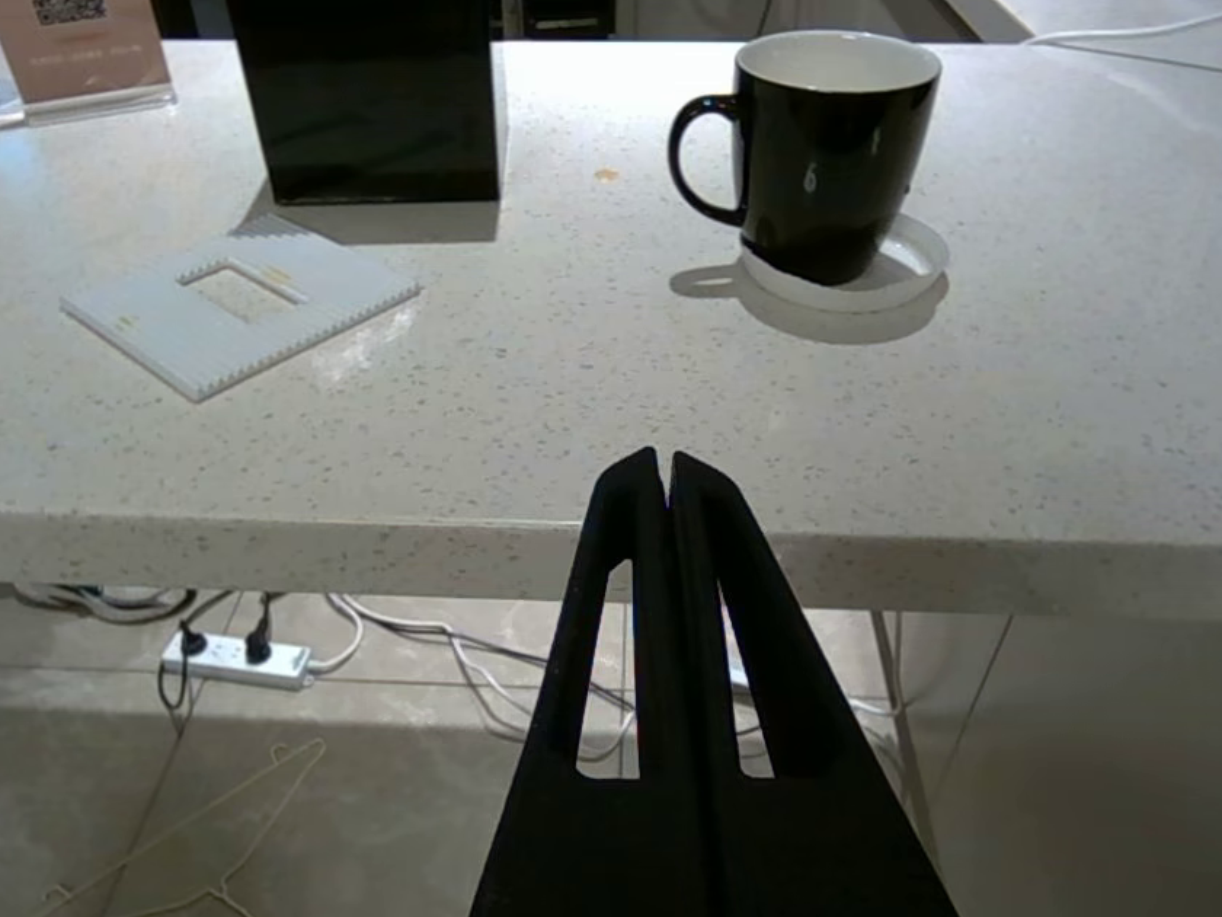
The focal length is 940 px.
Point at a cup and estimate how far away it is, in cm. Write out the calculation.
Position in the image: (824, 109)
Edges: (687, 104), (909, 178)
Span in the image = √((909 - 687)² + (178 - 104)²) = 234 px
True span ≈ 11.0 cm
Distance = focal length · true span / span in the image = 940 · 11.0 / 234 = 44.2 cm
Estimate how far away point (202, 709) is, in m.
1.352
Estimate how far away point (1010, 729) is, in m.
0.881
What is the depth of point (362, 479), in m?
0.366
